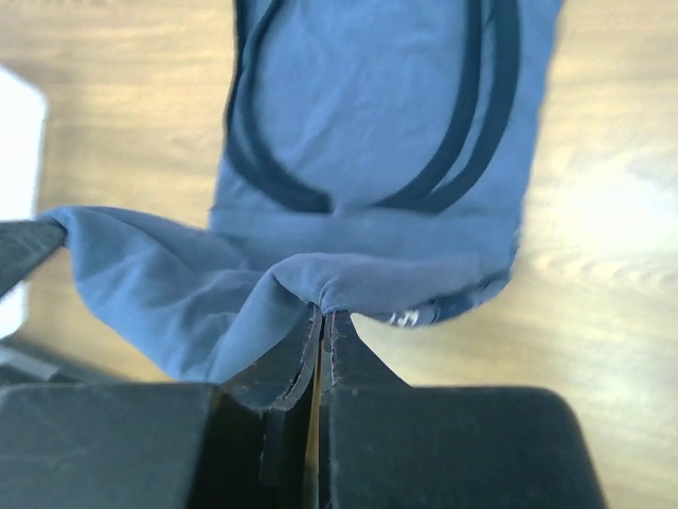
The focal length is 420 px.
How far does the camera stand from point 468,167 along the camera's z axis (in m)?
0.301

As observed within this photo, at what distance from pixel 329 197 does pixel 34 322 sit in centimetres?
38.6

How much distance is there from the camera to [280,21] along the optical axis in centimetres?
35.7

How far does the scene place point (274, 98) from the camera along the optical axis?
360 mm

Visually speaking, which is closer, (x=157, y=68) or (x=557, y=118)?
(x=557, y=118)

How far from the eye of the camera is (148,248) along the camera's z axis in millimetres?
223

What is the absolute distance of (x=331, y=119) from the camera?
342 mm

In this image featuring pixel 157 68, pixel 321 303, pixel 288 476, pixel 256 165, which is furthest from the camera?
pixel 157 68

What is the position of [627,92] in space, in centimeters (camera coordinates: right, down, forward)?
(18.6, -10.7, 26.9)

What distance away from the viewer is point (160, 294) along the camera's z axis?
0.721ft

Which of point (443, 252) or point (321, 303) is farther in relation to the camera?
point (443, 252)

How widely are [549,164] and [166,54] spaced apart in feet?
1.177

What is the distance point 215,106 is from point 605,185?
32.3cm

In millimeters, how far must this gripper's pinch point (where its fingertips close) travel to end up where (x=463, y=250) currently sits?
177

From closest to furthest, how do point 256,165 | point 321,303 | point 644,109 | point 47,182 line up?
point 321,303
point 644,109
point 256,165
point 47,182

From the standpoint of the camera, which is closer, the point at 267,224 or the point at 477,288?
the point at 477,288

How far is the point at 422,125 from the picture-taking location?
1.038 ft

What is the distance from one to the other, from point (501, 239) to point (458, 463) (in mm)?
281

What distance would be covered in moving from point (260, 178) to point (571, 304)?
0.260 m

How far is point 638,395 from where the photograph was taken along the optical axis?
269 mm

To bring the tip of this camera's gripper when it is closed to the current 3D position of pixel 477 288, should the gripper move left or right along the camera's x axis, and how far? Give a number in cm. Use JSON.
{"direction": "right", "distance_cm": 9.7}

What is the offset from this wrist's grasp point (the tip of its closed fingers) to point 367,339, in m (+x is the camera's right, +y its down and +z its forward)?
(0.026, 0.046, 0.184)

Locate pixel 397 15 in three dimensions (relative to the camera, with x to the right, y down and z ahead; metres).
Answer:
(0.044, -0.187, 0.321)

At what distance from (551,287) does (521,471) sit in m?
0.289

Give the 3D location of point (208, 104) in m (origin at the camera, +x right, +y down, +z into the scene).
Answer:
(-0.123, -0.142, 0.386)

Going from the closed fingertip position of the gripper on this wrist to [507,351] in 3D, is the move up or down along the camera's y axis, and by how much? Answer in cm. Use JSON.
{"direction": "down", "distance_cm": 4.8}

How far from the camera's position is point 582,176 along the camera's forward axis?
0.915 feet
